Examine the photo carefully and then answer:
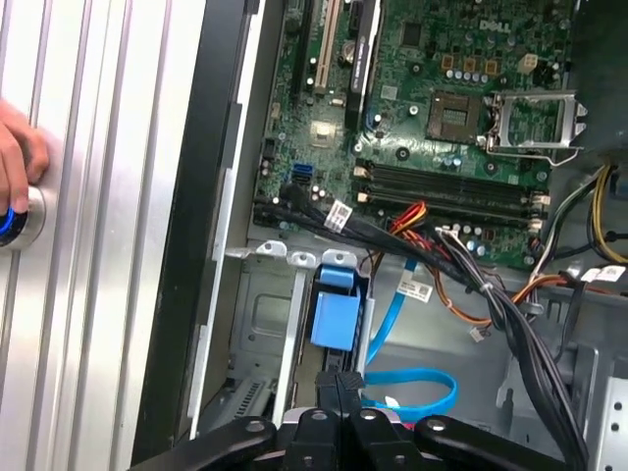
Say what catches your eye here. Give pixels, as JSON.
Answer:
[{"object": "light blue flat wire", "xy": [422, 374]}]

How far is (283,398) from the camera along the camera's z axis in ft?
0.647

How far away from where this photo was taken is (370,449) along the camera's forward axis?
0.094 meters

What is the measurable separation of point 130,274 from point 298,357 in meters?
0.234

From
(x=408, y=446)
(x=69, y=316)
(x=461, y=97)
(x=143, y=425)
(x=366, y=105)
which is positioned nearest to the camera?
(x=408, y=446)

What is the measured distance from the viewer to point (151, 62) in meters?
0.365

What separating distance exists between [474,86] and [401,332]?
222 mm

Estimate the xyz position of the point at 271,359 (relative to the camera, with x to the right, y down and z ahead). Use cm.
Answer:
(-3.6, 10.7, 34.9)

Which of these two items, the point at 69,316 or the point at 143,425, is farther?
the point at 69,316

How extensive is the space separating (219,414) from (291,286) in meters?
0.123

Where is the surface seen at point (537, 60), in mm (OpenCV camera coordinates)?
(187, -149, 319)

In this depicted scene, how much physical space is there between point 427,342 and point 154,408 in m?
0.243

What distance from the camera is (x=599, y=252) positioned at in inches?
11.80

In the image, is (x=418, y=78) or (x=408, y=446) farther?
(x=418, y=78)

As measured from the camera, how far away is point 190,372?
0.185 metres

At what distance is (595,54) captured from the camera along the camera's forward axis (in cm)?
30.4

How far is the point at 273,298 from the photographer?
35.1 centimetres

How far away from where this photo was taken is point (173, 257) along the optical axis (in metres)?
0.181
